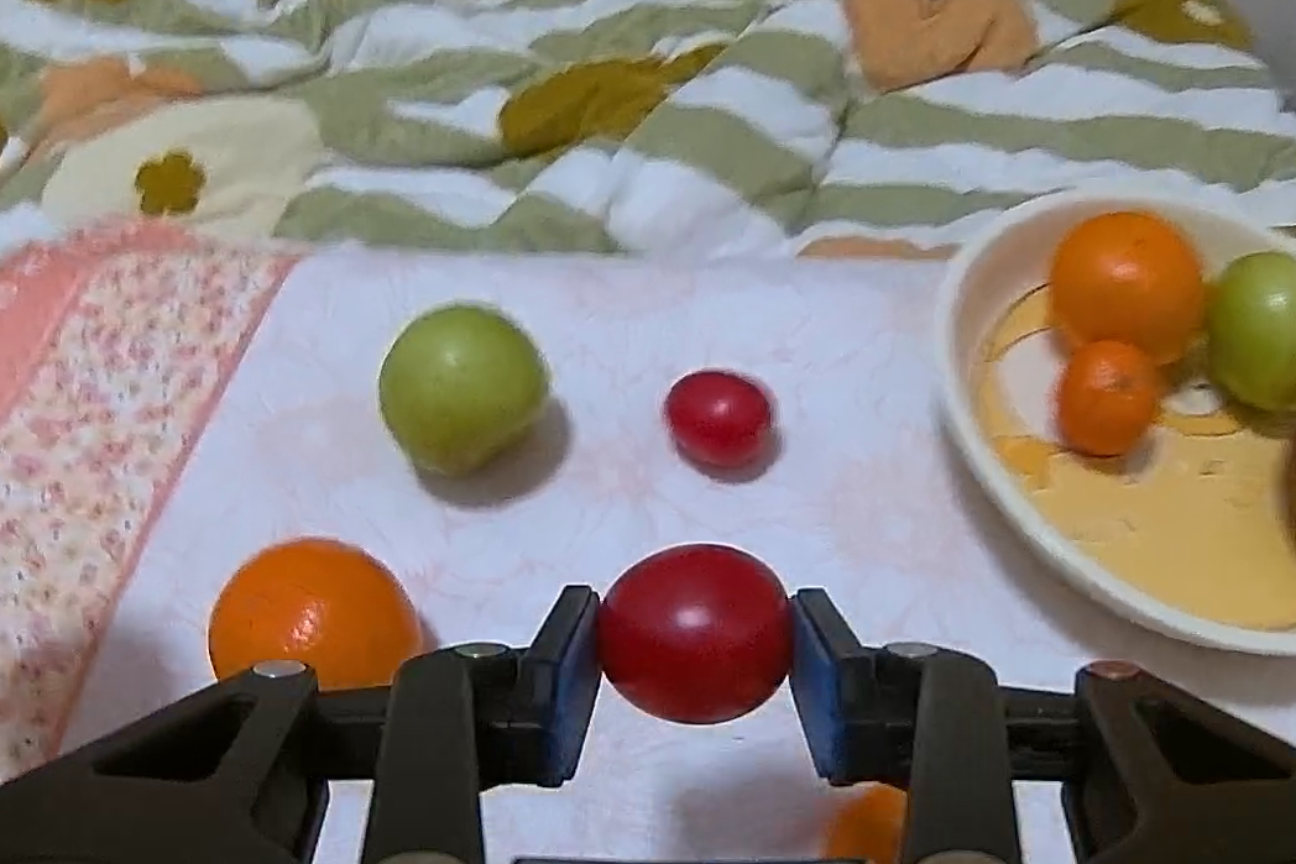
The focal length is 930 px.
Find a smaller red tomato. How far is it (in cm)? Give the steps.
Location: (720, 419)
Edge pixels: (665, 419), (773, 419)
Size in the image = 773 - 665 = 108 px
Real size ≈ 3.3 cm
Depth = focal length × real size / size in the image = 930 × 3.3 / 108 = 28.4 cm
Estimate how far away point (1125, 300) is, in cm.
28.2
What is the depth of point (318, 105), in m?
0.741
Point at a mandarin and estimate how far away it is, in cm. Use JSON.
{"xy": [1109, 398], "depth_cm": 26.8}
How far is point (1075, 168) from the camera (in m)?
0.710
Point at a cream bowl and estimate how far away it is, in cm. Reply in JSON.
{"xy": [965, 428], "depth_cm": 25.7}
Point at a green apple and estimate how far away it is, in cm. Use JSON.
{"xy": [1273, 330], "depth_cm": 27.0}
